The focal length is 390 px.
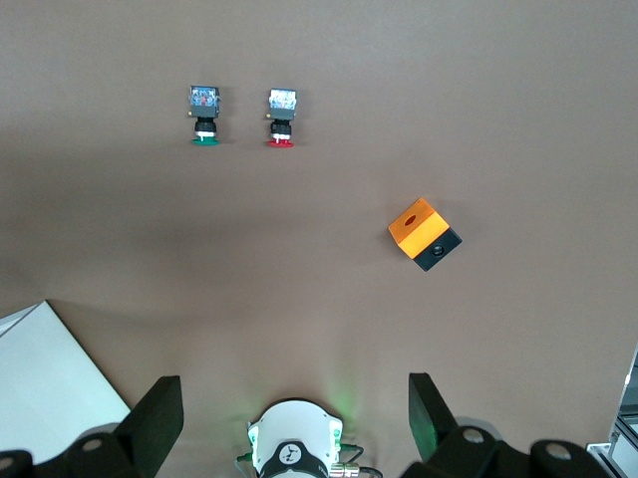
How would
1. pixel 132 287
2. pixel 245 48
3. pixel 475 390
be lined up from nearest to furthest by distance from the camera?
pixel 245 48
pixel 132 287
pixel 475 390

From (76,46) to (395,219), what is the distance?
1.676 feet

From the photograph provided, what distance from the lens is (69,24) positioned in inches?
19.64

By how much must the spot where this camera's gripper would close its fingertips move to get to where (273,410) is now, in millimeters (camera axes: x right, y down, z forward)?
(-82, 271, 581)

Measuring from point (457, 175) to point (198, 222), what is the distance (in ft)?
1.35

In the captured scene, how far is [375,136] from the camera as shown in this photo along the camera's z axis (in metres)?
0.57

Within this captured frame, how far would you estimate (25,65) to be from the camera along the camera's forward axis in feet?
1.69

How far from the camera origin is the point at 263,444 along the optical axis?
2.313 feet

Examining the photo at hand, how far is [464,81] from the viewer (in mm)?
544

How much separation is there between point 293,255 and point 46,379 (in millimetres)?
426

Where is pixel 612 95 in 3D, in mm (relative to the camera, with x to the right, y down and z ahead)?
(425, -212, 557)

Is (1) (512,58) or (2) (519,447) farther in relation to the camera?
(2) (519,447)

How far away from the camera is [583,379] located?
767 millimetres

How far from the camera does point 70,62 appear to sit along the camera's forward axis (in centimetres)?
51.6

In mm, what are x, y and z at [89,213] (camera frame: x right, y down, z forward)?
(-362, -42, 597)

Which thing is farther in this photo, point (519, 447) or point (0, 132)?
point (519, 447)

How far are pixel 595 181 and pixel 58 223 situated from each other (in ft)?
2.80

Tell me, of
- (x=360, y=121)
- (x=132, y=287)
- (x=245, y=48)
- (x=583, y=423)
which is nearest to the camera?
(x=245, y=48)

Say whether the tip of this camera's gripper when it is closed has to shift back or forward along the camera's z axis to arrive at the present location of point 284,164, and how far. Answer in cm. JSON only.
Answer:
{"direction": "forward", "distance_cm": 41.6}

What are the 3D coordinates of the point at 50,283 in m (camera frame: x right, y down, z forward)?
(-0.453, 0.072, 0.638)

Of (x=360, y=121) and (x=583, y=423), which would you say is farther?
(x=583, y=423)

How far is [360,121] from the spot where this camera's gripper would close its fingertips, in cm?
46.4

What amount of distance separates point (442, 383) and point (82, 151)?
0.74 meters

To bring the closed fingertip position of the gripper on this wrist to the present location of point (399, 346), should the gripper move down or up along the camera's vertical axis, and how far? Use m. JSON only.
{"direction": "down", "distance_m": 0.137}

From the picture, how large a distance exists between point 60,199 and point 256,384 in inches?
18.30

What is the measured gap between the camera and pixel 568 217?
24.79 inches

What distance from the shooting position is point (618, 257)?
662 millimetres
